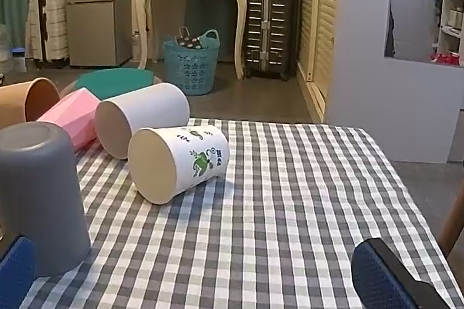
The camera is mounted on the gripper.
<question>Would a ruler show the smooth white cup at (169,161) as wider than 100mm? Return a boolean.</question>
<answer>false</answer>
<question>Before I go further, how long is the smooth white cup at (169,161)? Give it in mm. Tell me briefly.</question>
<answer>At its longest, the smooth white cup at (169,161) measures roughly 98mm.</answer>
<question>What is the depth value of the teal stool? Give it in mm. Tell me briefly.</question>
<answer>Measured from the camera, the teal stool is 864mm away.</answer>
